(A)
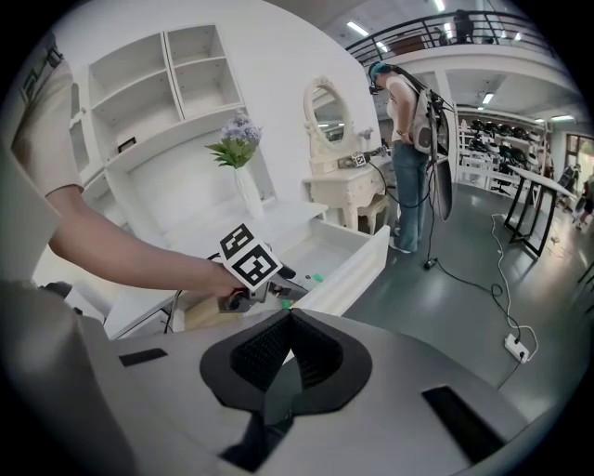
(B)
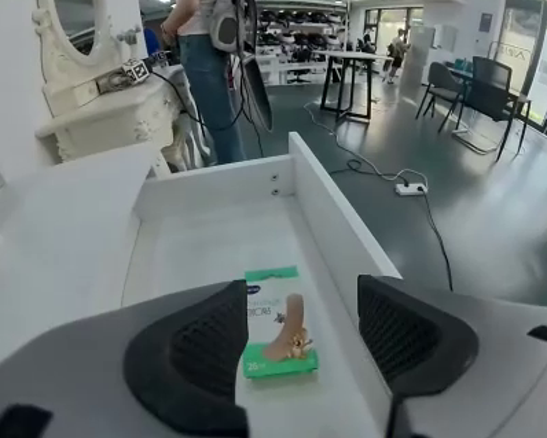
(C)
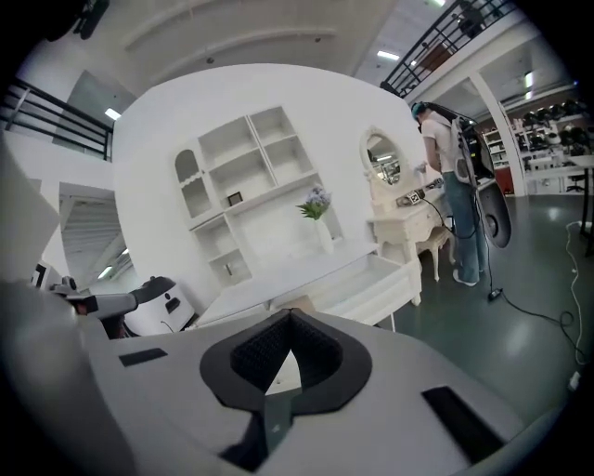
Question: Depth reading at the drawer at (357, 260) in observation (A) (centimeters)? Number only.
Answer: 27.0

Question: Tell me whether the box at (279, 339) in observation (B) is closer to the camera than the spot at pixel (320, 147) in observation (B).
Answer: Yes

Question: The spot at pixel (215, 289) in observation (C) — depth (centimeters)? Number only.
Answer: 112.2

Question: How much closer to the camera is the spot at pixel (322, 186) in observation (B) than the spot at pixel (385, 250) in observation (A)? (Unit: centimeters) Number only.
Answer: 11.1

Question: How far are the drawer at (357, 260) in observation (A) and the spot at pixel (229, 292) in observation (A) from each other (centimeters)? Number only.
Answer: 25.3

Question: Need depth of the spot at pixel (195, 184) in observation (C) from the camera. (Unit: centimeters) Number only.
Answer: 85.9

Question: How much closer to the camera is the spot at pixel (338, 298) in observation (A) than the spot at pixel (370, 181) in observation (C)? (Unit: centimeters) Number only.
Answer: 92.2

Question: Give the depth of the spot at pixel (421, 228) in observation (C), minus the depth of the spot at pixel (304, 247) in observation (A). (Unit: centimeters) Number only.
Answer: 30.1

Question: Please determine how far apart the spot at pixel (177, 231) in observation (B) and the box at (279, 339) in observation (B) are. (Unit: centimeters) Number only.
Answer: 22.6

